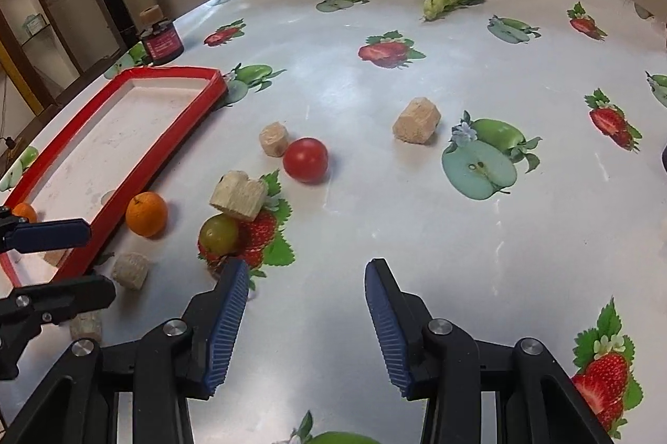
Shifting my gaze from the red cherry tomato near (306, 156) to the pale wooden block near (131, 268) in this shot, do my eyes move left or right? left
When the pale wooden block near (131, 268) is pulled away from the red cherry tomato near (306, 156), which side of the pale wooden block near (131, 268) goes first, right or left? left
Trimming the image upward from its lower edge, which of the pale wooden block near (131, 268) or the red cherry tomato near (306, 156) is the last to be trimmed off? the red cherry tomato
